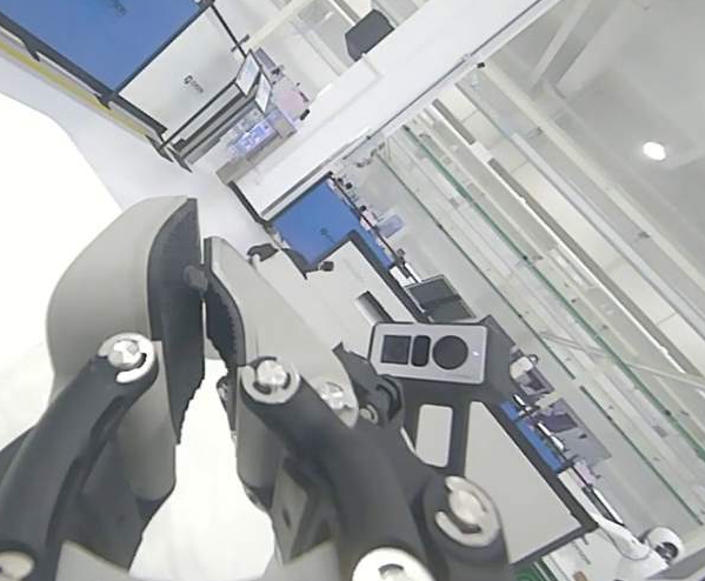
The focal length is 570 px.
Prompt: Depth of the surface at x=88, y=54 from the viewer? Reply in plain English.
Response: The camera is separated from the surface at x=88, y=54 by 2.59 m.

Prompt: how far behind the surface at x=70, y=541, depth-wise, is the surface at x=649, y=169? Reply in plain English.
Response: The extra depth of the surface at x=649, y=169 over the surface at x=70, y=541 is 4.42 m.

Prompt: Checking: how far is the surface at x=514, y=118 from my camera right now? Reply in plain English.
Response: In this image, the depth of the surface at x=514, y=118 is roughly 4.85 m.

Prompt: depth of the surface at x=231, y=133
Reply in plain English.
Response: The depth of the surface at x=231, y=133 is 3.87 m.

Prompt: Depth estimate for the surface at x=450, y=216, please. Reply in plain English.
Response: The z-distance from the camera to the surface at x=450, y=216 is 5.33 m.

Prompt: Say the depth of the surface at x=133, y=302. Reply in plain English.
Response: The scene depth at the surface at x=133, y=302 is 0.10 m.

